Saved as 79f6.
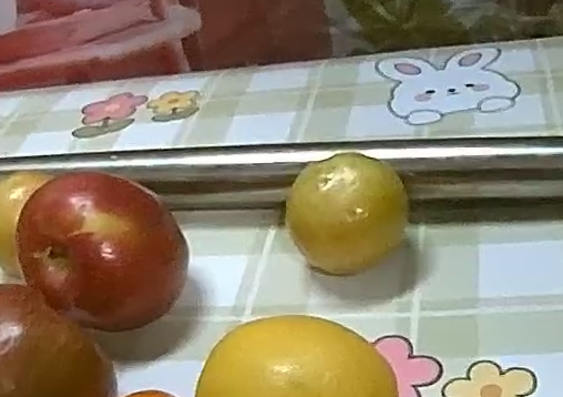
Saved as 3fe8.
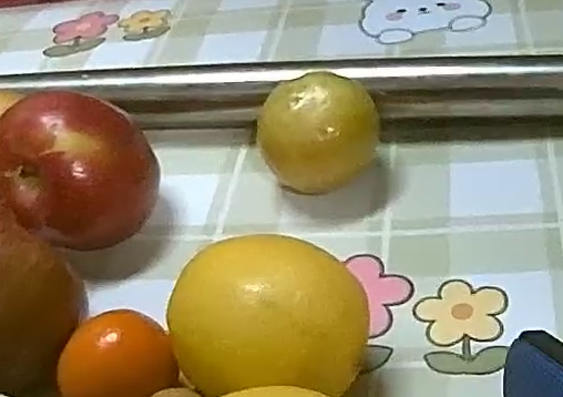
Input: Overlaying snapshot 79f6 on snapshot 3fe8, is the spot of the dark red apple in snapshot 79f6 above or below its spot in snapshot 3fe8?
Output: below
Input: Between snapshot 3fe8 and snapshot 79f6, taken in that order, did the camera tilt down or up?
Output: up
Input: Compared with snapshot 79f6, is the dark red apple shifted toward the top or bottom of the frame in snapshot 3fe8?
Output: top
